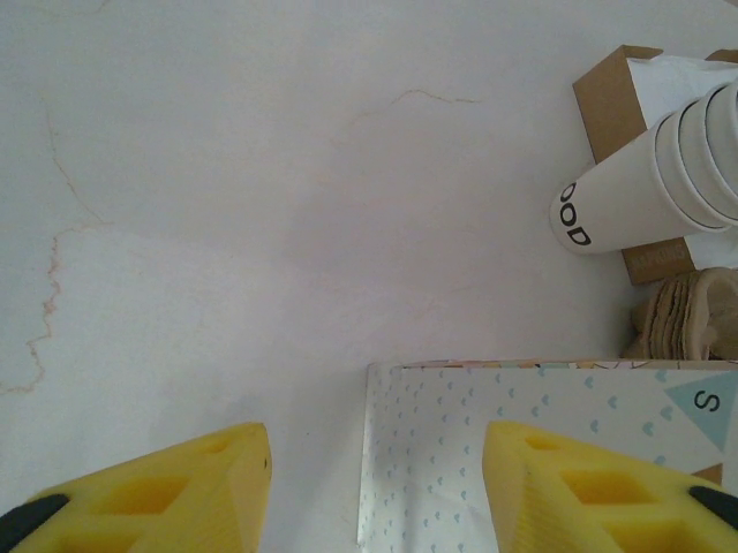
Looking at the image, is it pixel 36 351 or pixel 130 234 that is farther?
pixel 130 234

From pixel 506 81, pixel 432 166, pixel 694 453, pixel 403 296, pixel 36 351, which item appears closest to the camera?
pixel 694 453

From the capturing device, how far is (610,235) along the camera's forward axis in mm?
345

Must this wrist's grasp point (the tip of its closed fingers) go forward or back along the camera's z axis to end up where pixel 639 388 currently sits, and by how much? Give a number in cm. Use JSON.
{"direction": "forward", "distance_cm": 1.8}

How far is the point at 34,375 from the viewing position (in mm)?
238

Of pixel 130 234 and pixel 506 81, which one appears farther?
pixel 506 81

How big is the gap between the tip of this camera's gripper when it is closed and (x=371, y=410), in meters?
0.200

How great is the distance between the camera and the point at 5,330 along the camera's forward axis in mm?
238

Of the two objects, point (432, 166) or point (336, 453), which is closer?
point (336, 453)

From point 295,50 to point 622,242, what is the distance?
28.9 cm

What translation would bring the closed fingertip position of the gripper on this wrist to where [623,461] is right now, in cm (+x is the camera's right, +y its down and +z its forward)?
(3.9, -0.5, -2.2)

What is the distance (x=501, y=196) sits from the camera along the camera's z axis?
377 millimetres

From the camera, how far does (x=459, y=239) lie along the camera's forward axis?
0.353m

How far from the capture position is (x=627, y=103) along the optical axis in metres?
0.389

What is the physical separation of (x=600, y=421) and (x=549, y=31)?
0.445 metres

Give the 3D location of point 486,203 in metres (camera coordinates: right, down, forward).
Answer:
(0.095, -0.059, 0.370)

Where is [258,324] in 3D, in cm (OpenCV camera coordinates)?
(-7.0, 3.0, 28.5)

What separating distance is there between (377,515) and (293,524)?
0.053 meters

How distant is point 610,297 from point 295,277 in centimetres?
27.8

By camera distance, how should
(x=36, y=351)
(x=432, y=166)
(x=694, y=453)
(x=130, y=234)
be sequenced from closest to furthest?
(x=694, y=453) → (x=36, y=351) → (x=130, y=234) → (x=432, y=166)

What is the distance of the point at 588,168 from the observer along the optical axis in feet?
1.384

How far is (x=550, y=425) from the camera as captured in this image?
13.7cm

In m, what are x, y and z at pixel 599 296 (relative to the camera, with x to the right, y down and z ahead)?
(0.199, 0.018, 0.391)

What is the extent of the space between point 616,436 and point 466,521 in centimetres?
8.0

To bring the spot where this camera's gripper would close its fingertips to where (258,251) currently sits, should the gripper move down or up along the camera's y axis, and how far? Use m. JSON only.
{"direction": "up", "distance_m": 0.051}

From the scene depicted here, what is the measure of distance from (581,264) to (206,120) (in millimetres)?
320

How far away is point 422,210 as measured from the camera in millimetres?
347
